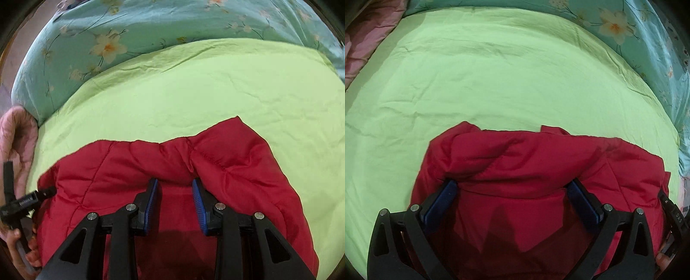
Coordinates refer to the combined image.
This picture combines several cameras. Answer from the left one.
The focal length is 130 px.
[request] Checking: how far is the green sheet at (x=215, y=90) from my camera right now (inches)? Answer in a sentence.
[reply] I'd say 8.5 in.
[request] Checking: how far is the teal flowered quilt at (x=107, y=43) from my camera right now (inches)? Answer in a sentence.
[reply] I'd say 10.0 in.
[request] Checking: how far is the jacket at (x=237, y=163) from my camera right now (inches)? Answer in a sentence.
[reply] I'd say 4.5 in.
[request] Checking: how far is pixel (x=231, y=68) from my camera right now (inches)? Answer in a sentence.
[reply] I'd say 9.0 in.
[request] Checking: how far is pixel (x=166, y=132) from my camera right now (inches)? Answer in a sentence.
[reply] I'd say 8.5 in.
